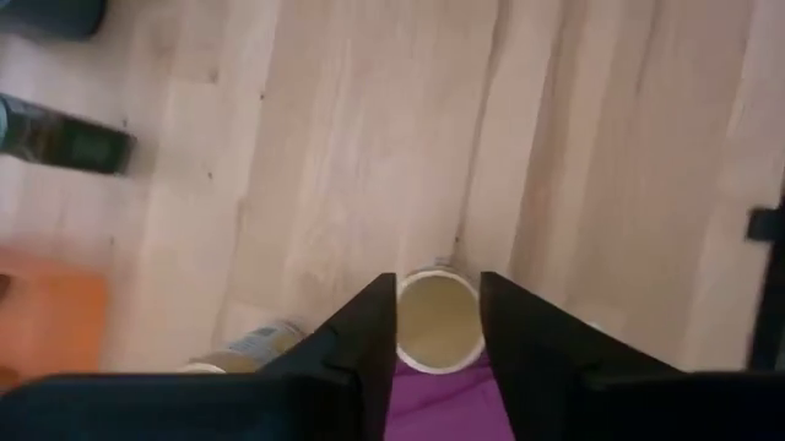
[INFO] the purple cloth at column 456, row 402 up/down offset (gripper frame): 17 cm down
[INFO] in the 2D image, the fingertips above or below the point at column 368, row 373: above
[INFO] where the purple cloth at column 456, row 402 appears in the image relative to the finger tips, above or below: below
